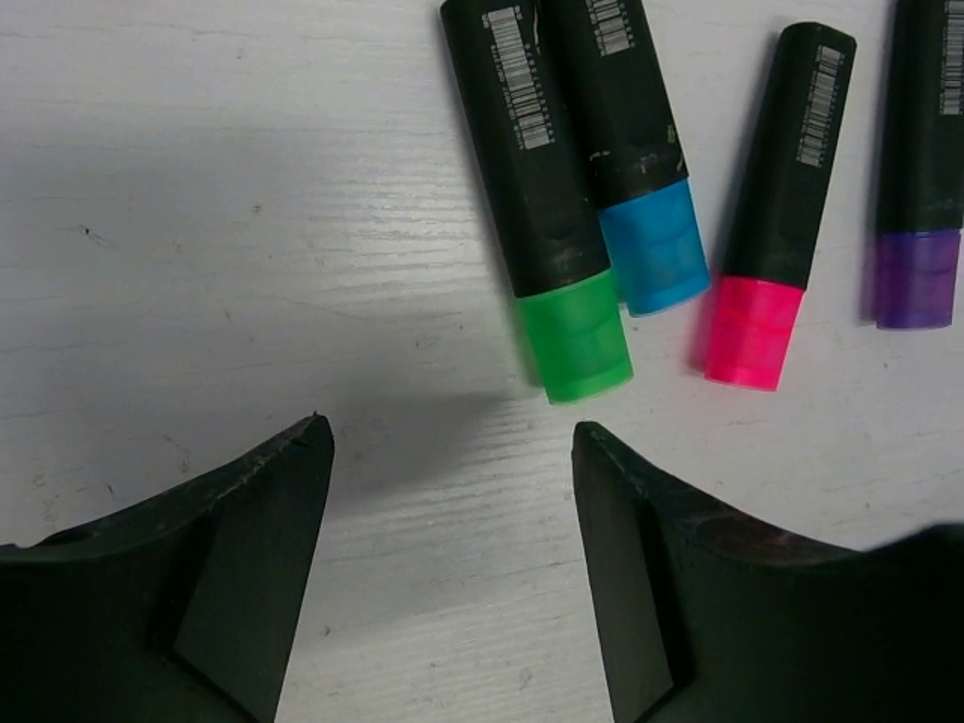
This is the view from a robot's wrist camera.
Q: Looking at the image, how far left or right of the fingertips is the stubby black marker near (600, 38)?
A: Probably 3.6 cm right.
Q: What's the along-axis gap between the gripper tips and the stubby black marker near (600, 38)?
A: 7.1 cm.
